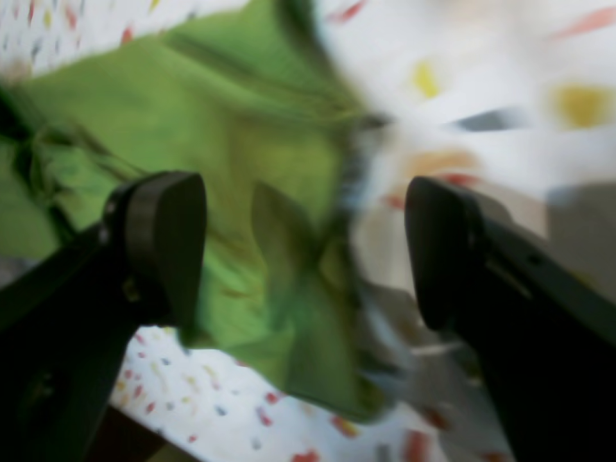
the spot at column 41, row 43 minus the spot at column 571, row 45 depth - 153 millimeters
